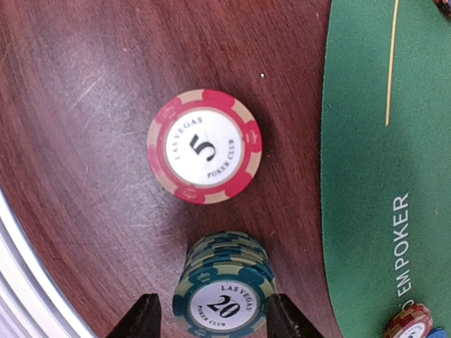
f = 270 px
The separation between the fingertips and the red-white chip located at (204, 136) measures 6 centimeters.
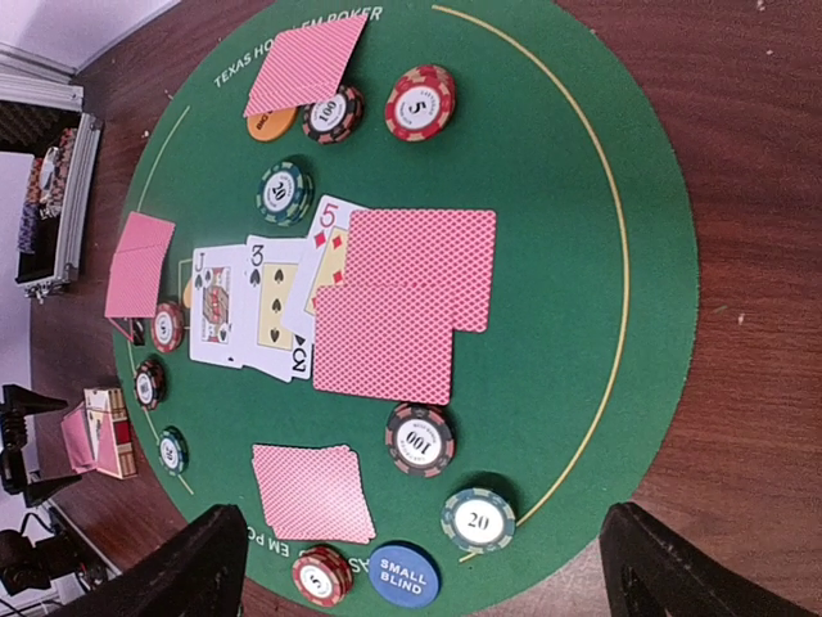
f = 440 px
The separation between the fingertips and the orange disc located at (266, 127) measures 29 centimeters.
